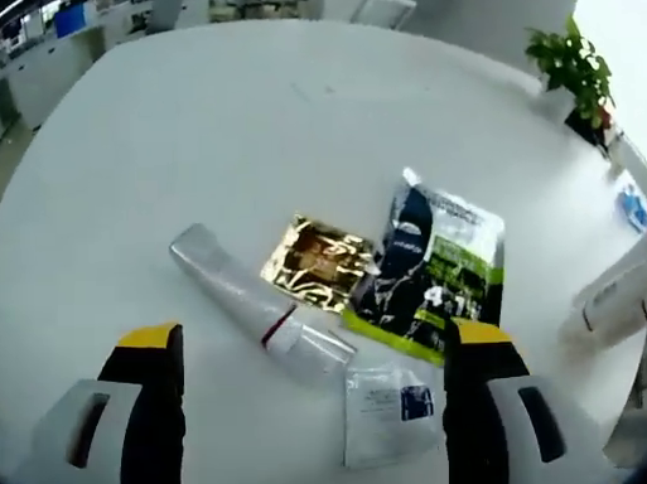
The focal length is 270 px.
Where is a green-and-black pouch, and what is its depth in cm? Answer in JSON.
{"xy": [435, 267], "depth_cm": 17.9}
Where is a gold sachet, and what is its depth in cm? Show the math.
Location: (315, 261)
Endpoints: (281, 240), (358, 283)
Apparent size = √((358 − 281)² + (283 − 240)²) = 88 px
Real size ≈ 6.0 cm
Distance = focal length × real size ÷ apparent size = 270 × 6.0 ÷ 88 = 18.4 cm
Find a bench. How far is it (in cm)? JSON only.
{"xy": [189, 116], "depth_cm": 28.0}
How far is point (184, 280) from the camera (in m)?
0.160
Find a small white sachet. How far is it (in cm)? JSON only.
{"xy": [384, 407], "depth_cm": 11.9}
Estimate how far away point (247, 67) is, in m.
0.384
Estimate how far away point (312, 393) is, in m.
0.124
